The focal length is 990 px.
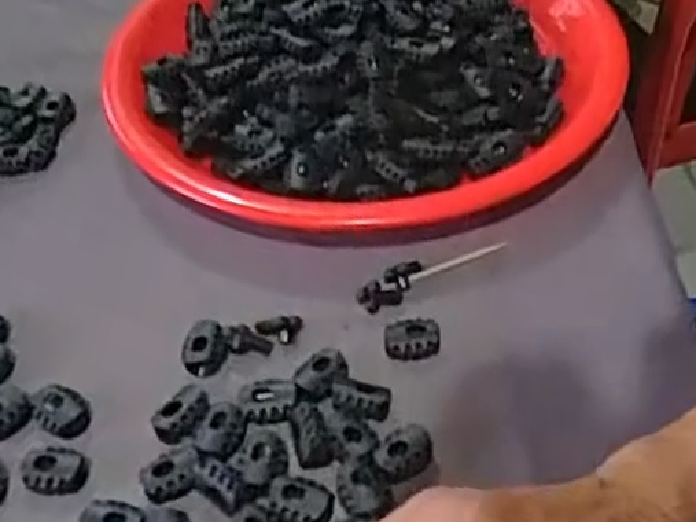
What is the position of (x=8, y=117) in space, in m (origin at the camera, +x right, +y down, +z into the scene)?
(-0.168, -0.072, 0.496)

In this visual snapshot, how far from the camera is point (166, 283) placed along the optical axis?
43.1 centimetres

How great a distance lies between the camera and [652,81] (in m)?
0.69

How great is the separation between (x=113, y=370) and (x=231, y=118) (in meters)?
0.14

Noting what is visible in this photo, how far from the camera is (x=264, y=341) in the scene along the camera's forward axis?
398 millimetres

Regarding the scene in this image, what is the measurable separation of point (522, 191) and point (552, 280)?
0.04 meters

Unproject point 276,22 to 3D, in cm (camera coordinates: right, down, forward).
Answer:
(-3.6, -12.1, 49.7)

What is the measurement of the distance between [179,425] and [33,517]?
0.188 feet

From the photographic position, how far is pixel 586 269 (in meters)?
0.42

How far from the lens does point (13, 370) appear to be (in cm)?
40.0

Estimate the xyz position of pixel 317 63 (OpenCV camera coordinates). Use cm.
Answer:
(-1.5, -9.6, 47.6)

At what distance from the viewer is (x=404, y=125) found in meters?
0.46

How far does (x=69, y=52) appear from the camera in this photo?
0.56 meters

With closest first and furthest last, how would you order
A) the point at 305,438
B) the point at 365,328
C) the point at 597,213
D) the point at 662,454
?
the point at 662,454 → the point at 305,438 → the point at 365,328 → the point at 597,213

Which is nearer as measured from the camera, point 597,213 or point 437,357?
point 437,357

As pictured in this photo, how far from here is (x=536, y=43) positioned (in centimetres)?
50.7

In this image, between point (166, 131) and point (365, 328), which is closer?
point (365, 328)

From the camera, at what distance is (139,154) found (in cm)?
45.4

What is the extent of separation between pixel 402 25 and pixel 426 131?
70 mm

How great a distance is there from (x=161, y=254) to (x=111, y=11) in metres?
0.19

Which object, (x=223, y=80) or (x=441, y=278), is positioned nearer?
(x=441, y=278)

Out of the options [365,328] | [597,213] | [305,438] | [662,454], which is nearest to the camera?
[662,454]

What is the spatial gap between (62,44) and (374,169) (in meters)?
0.23
